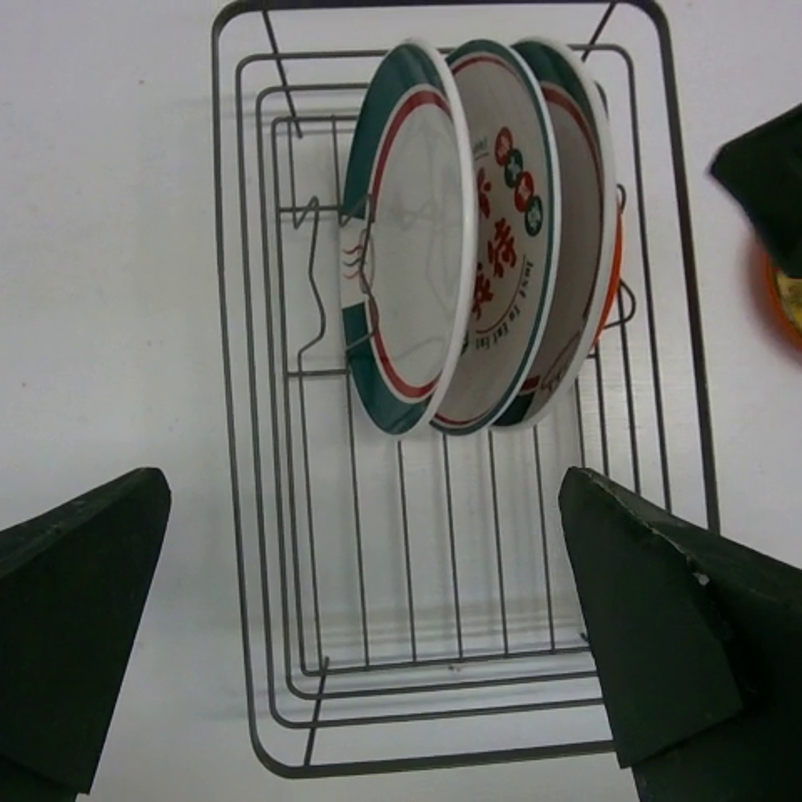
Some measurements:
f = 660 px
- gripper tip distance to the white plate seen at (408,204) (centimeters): 24.3
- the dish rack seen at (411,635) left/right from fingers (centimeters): 2.3 to the right
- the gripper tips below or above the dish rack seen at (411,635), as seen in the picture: above
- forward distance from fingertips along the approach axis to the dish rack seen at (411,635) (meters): 0.076
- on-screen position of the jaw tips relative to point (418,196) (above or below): below
